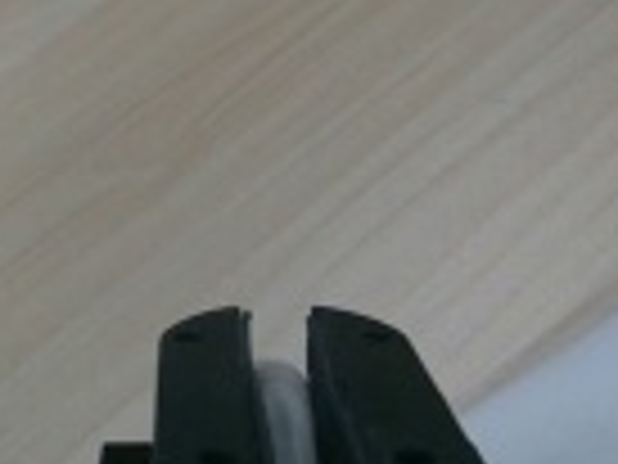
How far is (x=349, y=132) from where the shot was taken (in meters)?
0.286

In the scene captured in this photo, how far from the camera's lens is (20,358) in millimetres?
256

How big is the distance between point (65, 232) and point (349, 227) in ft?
0.262

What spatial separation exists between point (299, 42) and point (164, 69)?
0.136ft

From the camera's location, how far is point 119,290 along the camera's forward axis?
26.5 centimetres

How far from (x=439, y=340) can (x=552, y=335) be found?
0.028 meters

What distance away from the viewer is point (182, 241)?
0.891 ft

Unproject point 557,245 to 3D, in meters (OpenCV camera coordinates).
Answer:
(0.064, 0.004, 0.265)

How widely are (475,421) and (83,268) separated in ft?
0.370

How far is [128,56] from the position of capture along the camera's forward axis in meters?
0.303

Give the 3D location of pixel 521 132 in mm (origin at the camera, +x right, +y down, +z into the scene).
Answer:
(58, -27, 283)

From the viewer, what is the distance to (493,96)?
0.949 ft

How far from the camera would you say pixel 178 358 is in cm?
9.9

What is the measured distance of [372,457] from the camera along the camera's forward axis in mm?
79

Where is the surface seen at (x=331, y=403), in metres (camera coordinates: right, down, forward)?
(0.002, 0.016, 0.091)

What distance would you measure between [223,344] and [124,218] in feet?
0.591

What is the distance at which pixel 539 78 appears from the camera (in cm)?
29.1

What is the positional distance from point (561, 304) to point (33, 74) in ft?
0.557
